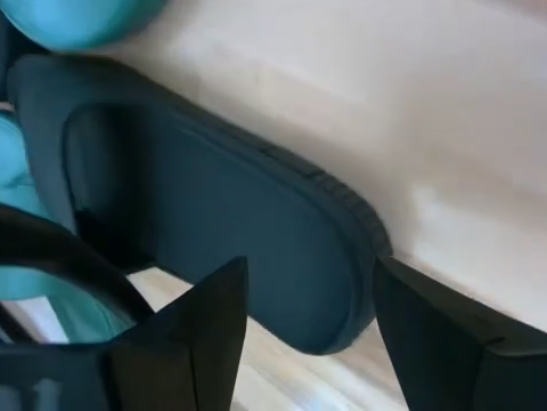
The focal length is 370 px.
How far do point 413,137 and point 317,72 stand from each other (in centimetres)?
4.4

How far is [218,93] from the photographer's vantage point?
173mm

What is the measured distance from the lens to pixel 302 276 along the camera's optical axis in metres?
0.15

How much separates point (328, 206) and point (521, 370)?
9.1 centimetres

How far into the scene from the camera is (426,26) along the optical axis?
117 mm

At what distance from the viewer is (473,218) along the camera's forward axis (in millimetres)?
128

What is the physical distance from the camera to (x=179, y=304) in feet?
0.24

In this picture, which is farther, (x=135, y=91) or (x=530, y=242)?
(x=135, y=91)

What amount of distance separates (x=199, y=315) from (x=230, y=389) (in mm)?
26

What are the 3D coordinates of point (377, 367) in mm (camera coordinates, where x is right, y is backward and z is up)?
(50, -174, -77)

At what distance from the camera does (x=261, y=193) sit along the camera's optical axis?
14.9 centimetres

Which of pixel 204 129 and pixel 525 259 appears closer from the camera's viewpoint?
pixel 525 259

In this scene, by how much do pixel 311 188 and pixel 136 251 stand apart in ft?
0.40

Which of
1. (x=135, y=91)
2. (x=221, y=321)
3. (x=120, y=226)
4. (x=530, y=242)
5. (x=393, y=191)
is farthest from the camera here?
(x=120, y=226)

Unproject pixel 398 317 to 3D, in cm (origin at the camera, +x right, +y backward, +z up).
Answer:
(3.0, -8.6, -2.7)

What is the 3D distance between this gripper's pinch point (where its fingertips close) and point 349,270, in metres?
0.03

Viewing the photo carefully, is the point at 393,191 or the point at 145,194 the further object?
the point at 145,194

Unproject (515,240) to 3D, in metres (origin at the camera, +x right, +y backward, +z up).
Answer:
(0.082, -0.122, -0.012)

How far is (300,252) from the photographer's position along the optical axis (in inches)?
5.73

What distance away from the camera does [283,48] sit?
0.483ft

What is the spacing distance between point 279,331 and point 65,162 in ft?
0.48

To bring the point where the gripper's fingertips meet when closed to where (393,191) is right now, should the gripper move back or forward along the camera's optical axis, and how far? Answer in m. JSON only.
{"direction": "forward", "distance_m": 0.032}

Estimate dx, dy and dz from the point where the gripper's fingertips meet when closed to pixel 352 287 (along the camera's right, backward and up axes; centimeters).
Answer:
(1.8, -2.6, -1.0)

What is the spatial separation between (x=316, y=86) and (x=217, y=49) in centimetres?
5.2

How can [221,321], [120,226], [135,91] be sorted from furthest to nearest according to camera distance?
1. [120,226]
2. [135,91]
3. [221,321]

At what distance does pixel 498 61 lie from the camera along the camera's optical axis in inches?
4.29

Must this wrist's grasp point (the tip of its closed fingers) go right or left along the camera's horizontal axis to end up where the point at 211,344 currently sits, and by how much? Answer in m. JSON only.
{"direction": "left", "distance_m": 0.023}
